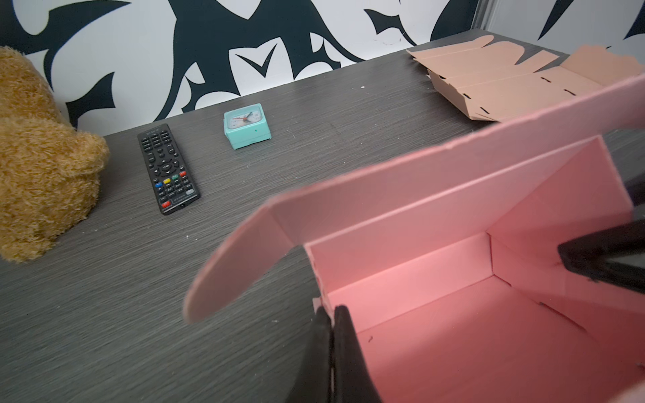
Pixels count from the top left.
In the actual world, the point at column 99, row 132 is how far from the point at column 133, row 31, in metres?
0.193 metres.
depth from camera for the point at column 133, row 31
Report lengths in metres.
0.375 metres.
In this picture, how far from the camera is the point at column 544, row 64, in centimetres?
40.0 centimetres.
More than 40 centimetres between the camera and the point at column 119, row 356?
No.
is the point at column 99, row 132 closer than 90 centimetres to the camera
Yes.
